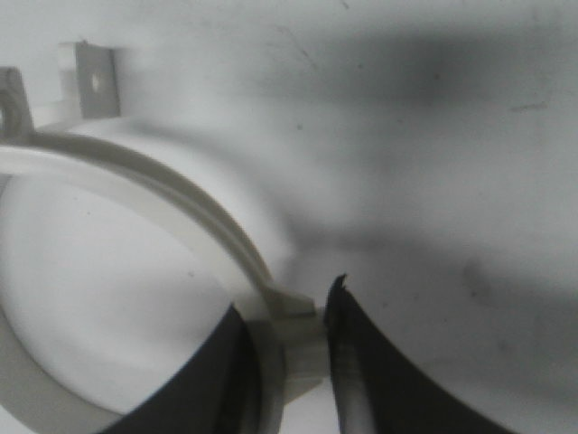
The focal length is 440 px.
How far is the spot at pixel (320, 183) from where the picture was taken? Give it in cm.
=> 14.0
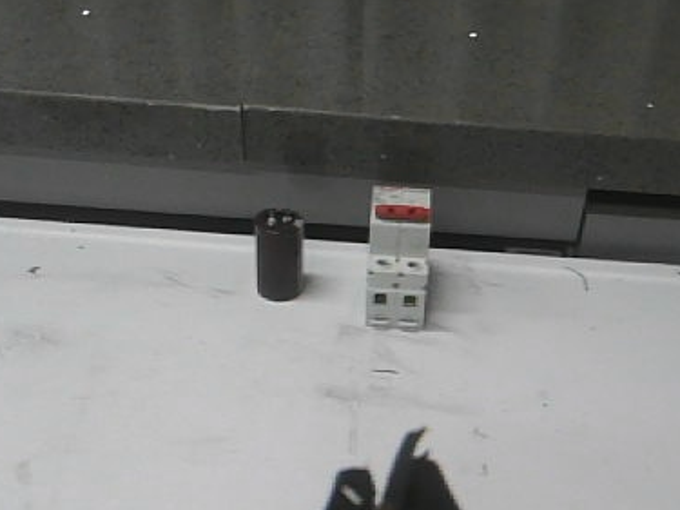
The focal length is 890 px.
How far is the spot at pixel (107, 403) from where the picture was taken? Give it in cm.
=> 47.5
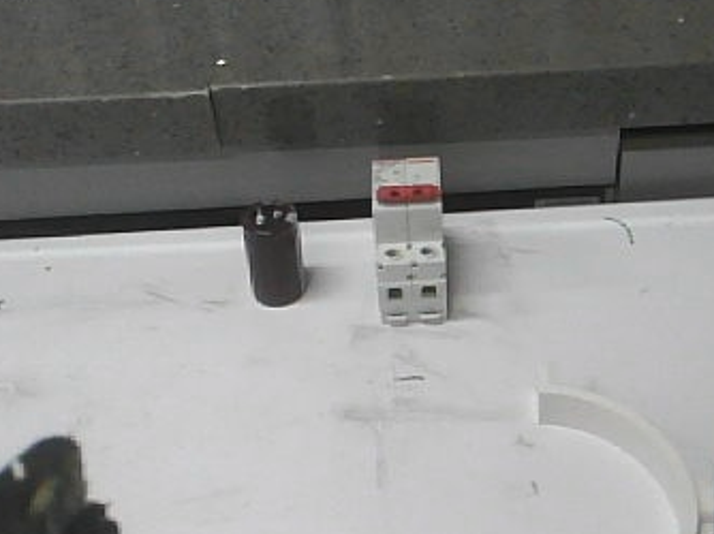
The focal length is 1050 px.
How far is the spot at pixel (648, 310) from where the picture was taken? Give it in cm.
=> 54.5
